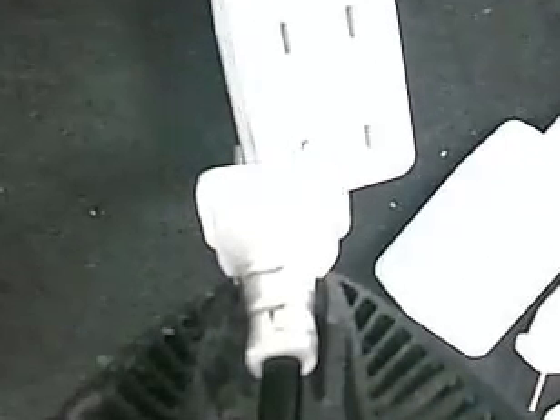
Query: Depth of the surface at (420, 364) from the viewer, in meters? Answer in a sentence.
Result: Measured from the camera, the surface at (420, 364) is 0.107 meters away.
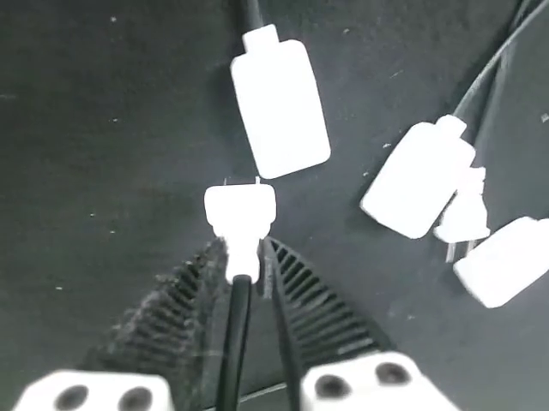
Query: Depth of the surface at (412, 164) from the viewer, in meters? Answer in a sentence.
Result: Measured from the camera, the surface at (412, 164) is 0.176 meters away.
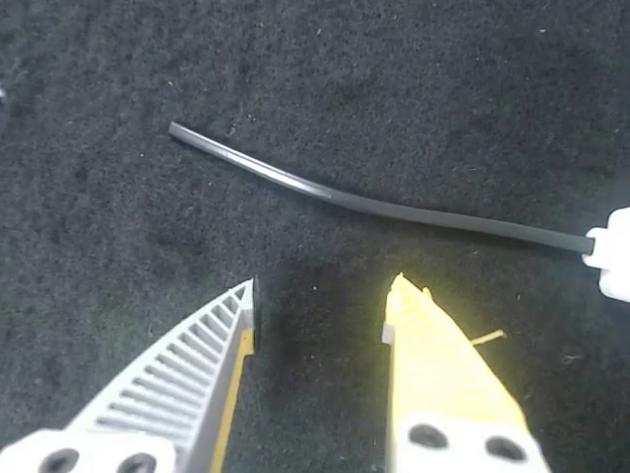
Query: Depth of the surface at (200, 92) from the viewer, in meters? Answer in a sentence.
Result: Measured from the camera, the surface at (200, 92) is 0.133 meters away.
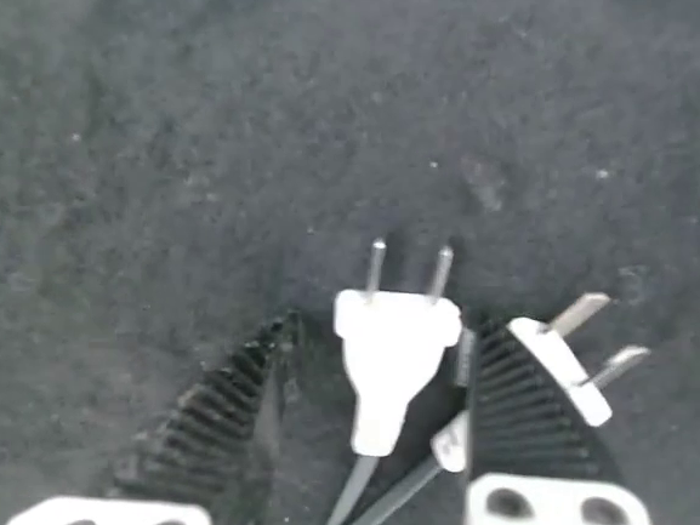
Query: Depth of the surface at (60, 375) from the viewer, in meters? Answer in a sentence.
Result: Measured from the camera, the surface at (60, 375) is 0.125 meters away.
